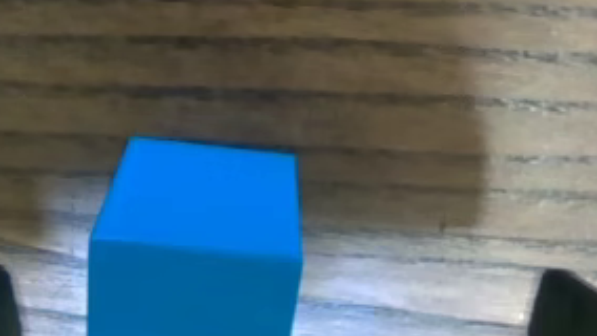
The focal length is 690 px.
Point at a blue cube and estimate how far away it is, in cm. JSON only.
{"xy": [196, 236], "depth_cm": 8.5}
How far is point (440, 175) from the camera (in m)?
0.110
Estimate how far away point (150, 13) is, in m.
0.100
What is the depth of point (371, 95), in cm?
10.6
